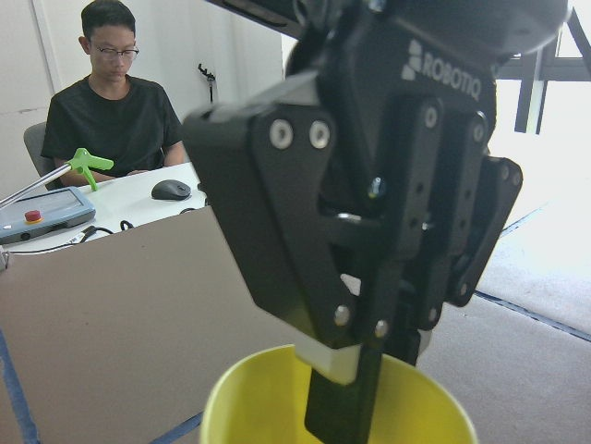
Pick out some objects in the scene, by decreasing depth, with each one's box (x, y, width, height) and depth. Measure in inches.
gray chair: [23, 122, 39, 69]; 62.9 in
green grabber tool: [0, 148, 114, 61]; 44.5 in
black computer mouse: [151, 179, 40, 22]; 42.7 in

